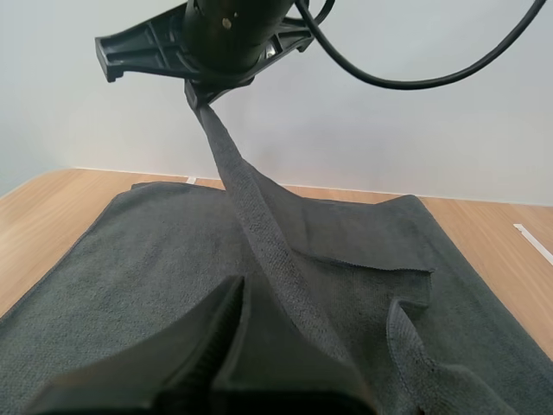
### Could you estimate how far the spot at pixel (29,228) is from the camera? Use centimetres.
It's about 36.6 cm away.

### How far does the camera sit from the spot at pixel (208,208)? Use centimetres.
About 41.8 cm from the camera.

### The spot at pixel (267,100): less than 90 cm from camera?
Yep

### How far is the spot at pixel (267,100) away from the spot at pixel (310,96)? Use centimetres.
Approximately 5.5 cm.

